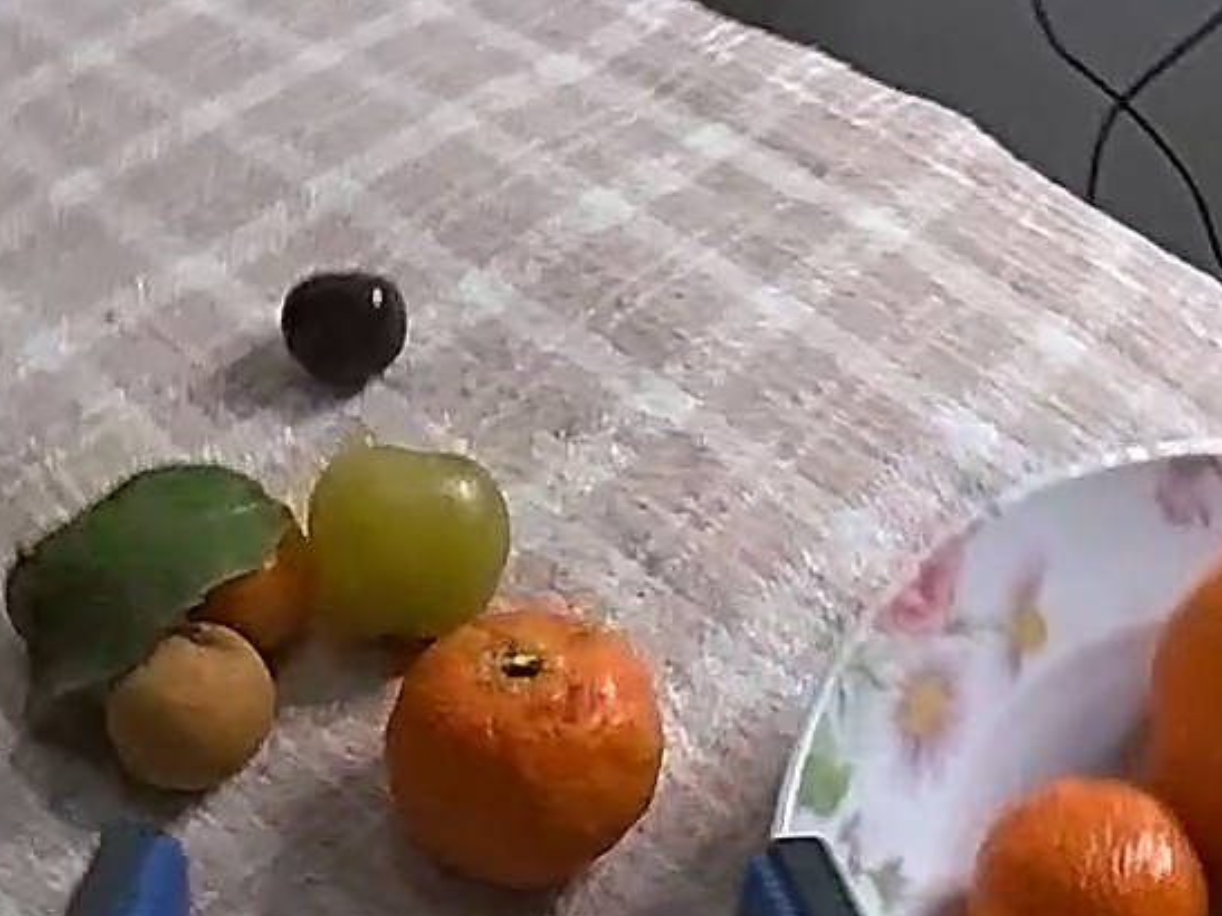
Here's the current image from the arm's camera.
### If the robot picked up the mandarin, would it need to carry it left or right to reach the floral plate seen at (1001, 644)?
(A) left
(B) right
(B) right

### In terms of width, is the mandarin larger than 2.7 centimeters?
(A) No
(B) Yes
(B) Yes

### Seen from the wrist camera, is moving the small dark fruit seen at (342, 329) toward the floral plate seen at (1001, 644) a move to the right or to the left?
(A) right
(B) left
(A) right

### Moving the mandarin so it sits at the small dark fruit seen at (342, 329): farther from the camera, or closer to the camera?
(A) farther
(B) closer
(A) farther

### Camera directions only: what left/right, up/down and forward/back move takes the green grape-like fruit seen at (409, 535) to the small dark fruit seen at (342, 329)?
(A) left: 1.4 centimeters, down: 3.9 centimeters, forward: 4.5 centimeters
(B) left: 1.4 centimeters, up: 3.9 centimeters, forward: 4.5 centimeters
(B) left: 1.4 centimeters, up: 3.9 centimeters, forward: 4.5 centimeters

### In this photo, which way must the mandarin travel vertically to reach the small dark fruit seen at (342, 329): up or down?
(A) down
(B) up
(B) up

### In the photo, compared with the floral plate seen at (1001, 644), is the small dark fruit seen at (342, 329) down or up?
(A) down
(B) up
(B) up

